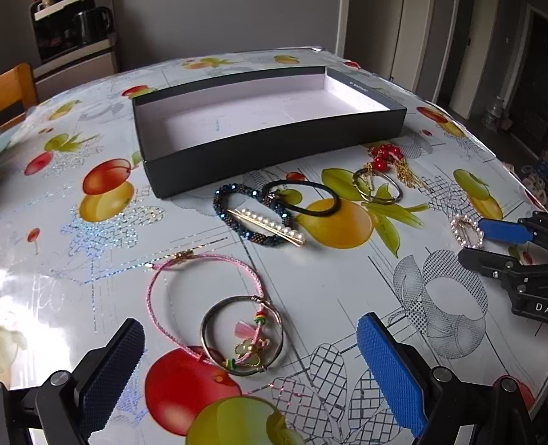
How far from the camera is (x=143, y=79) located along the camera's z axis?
1.529 ft

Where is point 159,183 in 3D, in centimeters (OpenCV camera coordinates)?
(-9.1, -3.3, 20.6)

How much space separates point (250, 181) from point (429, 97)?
2711 millimetres

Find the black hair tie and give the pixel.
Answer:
[305, 200]

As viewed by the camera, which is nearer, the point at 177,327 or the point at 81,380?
the point at 81,380

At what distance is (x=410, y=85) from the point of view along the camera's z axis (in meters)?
2.005

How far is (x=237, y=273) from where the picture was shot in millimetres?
175

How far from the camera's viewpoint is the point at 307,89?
15.64 inches

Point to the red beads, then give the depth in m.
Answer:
[385,155], 0.268 m

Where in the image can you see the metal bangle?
[243,339]

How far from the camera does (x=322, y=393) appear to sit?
0.409ft

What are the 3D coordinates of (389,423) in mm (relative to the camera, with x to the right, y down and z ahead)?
(67, 108, 111)

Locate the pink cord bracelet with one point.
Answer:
(167, 302)

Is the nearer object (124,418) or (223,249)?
(124,418)

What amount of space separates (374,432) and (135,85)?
0.603 metres

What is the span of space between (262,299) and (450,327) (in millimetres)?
133

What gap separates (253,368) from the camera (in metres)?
0.132

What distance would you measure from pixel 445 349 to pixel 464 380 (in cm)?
2.8

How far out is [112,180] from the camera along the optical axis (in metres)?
0.238

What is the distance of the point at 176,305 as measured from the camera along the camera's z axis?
15.6 centimetres

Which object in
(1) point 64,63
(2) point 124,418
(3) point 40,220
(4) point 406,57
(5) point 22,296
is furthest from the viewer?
(4) point 406,57

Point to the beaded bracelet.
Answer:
(222, 210)
